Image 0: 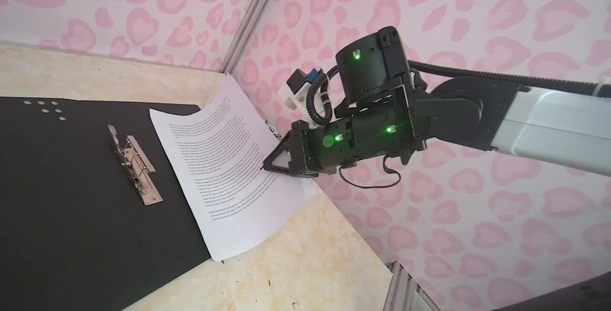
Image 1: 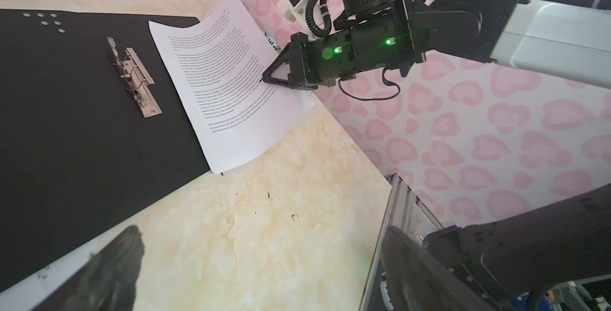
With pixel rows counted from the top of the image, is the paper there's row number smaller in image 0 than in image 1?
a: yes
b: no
b
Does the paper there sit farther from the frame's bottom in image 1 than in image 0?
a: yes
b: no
a
